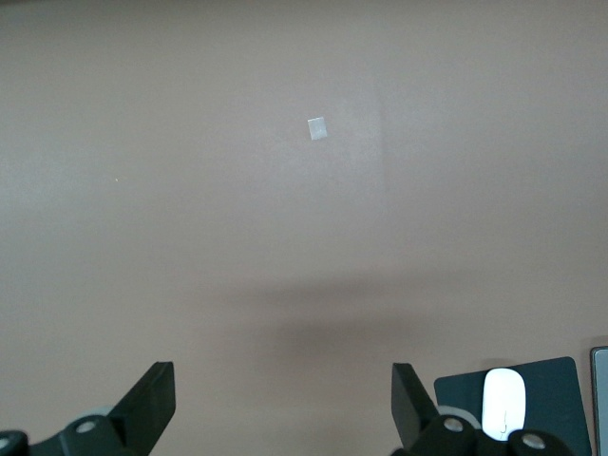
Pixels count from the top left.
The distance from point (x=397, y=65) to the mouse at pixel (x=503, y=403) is 20.4 inches.
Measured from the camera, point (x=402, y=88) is 20.9 inches away.
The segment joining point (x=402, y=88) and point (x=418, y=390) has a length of 19.4 inches.
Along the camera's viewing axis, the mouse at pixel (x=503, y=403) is 21.2 inches out.
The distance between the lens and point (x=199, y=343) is 23.3 inches.
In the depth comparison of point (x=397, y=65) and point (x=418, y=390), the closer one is point (x=418, y=390).
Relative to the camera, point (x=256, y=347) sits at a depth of 23.0 inches.
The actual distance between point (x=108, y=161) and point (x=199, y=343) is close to 12.7 inches.
